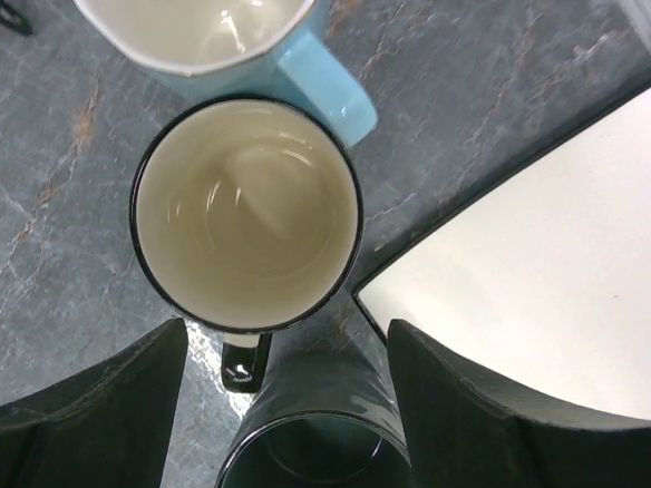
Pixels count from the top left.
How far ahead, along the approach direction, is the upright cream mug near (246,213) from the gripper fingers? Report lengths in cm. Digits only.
10.2
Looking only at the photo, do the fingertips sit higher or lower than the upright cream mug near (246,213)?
lower
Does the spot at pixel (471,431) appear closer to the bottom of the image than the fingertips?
yes
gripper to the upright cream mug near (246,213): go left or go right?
left
